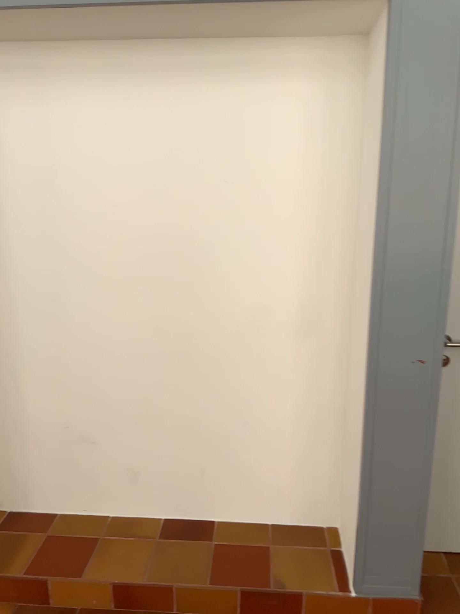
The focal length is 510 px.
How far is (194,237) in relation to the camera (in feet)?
6.80

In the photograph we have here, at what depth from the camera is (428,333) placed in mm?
1697

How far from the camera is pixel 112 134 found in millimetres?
2002

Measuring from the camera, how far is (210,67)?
193 cm

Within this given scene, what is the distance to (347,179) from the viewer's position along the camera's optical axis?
1.97 m

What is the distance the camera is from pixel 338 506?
227cm

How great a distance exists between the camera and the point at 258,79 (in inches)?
75.9

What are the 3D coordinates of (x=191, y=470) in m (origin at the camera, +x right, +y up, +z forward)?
(-0.17, -0.77, 2.31)

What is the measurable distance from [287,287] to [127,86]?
3.32 feet

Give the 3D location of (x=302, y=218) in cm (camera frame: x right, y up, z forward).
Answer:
(29, 33, 204)

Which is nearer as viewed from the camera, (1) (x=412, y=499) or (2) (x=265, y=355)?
(1) (x=412, y=499)

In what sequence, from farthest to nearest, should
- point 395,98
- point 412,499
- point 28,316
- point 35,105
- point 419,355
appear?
point 28,316, point 35,105, point 412,499, point 419,355, point 395,98

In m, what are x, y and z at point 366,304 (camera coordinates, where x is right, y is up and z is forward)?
(0.48, -0.02, 1.78)

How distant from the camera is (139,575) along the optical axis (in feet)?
6.60

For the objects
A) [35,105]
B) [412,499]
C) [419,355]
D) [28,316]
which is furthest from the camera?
[28,316]

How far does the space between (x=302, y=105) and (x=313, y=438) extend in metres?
1.39

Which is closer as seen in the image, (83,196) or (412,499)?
(412,499)

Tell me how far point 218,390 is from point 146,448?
44 cm

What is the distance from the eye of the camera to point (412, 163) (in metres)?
1.58

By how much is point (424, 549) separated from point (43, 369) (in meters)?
1.90

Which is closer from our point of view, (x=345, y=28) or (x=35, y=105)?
(x=345, y=28)

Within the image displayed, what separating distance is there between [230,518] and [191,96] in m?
1.84

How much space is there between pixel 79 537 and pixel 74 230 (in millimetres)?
1319
